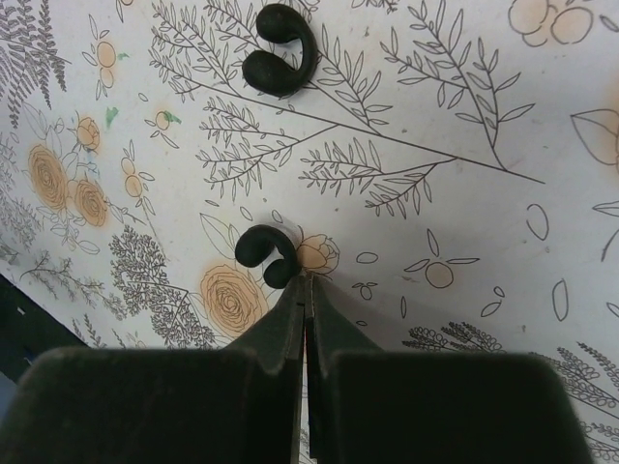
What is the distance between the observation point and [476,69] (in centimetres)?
10.4

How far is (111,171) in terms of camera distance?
195 millimetres

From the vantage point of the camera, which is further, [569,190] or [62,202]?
[62,202]

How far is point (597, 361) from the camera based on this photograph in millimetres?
110

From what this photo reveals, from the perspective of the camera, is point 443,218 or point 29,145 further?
point 29,145

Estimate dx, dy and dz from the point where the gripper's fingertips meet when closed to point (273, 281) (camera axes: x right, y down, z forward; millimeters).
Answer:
(-13, -1, 5)

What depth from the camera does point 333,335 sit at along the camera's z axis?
8.7 centimetres

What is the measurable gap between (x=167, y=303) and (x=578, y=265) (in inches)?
7.25

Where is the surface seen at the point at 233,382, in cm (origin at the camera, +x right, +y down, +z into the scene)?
(-0.7, 1.3, 3.3)

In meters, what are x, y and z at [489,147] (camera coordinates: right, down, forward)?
(0.051, -0.025, 0.108)

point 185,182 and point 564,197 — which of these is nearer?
point 564,197

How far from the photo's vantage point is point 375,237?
5.25 inches

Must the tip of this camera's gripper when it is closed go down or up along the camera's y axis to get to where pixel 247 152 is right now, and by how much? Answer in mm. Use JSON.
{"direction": "up", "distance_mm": 52}

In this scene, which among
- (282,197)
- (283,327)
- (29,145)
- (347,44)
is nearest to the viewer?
(283,327)

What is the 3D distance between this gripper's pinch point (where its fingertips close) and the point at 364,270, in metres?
0.024

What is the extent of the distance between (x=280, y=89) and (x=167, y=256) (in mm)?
111

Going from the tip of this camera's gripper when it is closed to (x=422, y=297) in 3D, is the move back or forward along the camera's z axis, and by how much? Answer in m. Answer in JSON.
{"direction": "back", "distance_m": 0.018}

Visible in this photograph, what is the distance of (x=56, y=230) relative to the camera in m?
0.241

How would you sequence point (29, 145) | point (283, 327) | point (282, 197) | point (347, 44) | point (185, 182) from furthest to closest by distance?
point (29, 145)
point (185, 182)
point (282, 197)
point (347, 44)
point (283, 327)

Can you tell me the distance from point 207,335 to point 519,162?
161 millimetres

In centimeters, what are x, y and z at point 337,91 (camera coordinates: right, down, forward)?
(0.9, -4.8, 12.5)

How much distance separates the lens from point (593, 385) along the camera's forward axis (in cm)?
11.3

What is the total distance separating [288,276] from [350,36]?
88 mm

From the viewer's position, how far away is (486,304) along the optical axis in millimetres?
121

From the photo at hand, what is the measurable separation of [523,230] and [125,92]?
0.567 feet

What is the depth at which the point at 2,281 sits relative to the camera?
31.2 centimetres
